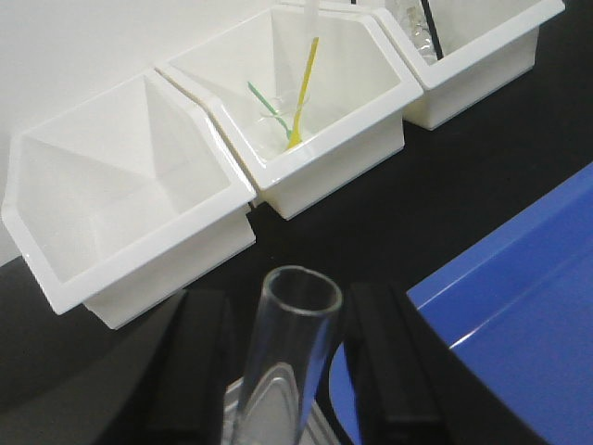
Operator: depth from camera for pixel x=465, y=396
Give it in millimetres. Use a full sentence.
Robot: The image puts pixel x=465, y=396 at a depth of 72 mm.
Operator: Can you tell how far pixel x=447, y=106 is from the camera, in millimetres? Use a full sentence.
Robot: Pixel x=447, y=106 sits 420 mm from the camera.
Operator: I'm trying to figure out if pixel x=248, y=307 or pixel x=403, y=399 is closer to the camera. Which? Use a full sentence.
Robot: Of pixel x=248, y=307 and pixel x=403, y=399, the lower depth value goes to pixel x=403, y=399.
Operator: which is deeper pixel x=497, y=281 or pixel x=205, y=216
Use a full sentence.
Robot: Of pixel x=497, y=281 and pixel x=205, y=216, the one sitting further away is pixel x=205, y=216.
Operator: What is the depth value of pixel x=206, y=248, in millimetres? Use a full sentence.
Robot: Relative to the camera, pixel x=206, y=248 sits at a depth of 360 mm.
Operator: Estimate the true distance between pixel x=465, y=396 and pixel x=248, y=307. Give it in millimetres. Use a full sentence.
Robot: The estimated distance from pixel x=248, y=307 to pixel x=465, y=396 is 271 mm.
